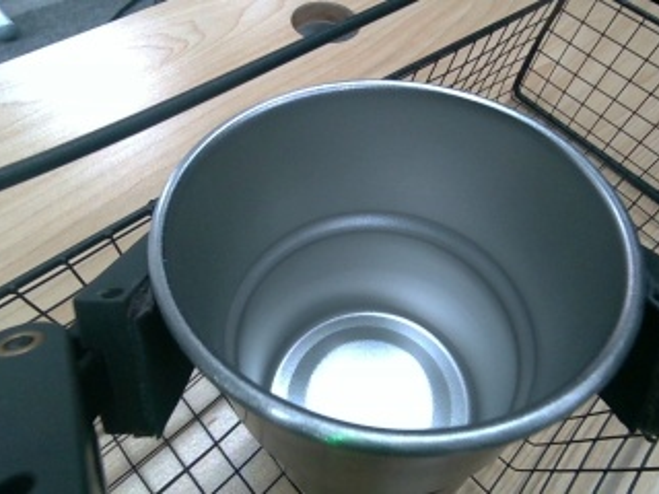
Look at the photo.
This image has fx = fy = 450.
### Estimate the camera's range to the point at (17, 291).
11.5 cm

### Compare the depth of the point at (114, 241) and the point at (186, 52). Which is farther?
the point at (186, 52)

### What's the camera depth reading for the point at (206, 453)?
16.9 cm

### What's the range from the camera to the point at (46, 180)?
23.0 cm

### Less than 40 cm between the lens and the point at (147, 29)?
yes

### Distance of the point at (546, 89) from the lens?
29.4 cm

